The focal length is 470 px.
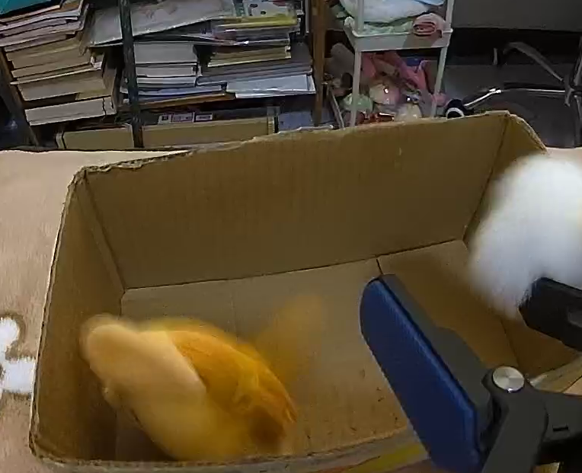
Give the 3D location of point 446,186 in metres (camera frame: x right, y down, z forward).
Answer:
(0.095, -0.026, 0.274)

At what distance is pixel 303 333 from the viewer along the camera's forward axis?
275 mm

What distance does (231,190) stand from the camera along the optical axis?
0.794 ft

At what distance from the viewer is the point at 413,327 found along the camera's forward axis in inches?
3.86

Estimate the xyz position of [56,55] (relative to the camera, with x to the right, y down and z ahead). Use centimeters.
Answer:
(-45.5, -35.1, 79.2)

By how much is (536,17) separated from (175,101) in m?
1.140

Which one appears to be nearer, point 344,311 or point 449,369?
point 449,369

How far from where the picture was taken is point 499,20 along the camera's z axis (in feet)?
3.986

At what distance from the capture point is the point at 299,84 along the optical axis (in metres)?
0.977

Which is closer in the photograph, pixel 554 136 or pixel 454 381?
pixel 454 381

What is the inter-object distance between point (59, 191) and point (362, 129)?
262 millimetres

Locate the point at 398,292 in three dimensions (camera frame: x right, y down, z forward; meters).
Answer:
(0.026, 0.014, 0.108)

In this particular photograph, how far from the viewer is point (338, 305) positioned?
288 millimetres

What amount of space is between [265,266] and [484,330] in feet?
0.489

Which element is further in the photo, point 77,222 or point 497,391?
point 77,222

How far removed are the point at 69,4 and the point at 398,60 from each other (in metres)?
0.790

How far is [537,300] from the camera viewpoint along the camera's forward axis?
150mm

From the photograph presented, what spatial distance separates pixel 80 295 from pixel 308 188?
12.8 cm

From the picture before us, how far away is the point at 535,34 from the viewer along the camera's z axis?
4.092ft

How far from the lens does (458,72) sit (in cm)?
118.9

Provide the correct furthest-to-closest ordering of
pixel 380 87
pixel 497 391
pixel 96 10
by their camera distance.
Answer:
pixel 380 87
pixel 96 10
pixel 497 391

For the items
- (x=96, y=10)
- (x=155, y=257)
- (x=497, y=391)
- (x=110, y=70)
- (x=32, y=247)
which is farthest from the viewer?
(x=110, y=70)

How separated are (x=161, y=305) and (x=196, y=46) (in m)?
0.771
